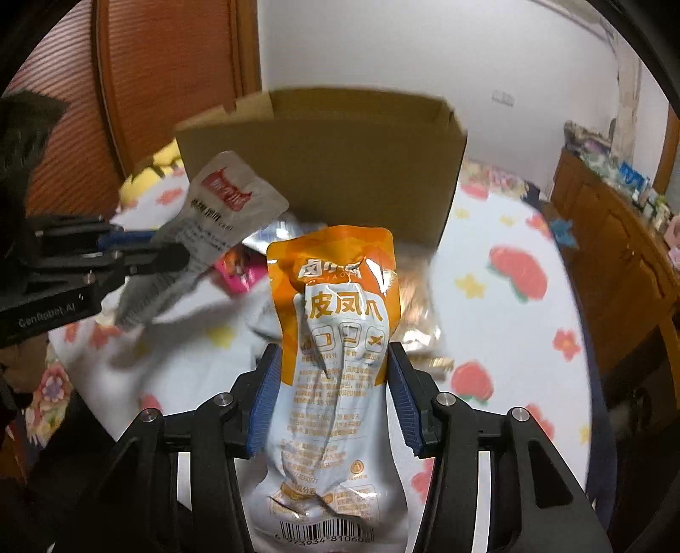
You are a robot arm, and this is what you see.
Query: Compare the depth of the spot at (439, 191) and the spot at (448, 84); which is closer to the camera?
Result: It looks like the spot at (439, 191) is nearer.
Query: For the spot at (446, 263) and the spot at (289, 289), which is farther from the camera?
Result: The spot at (446, 263) sits farther back.
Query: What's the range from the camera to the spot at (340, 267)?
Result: About 13 cm.
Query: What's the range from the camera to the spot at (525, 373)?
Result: Roughly 15 cm.
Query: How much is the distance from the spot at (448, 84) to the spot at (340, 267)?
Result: About 204 cm apart.
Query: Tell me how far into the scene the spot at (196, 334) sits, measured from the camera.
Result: The spot at (196, 334) sits about 19 cm away.
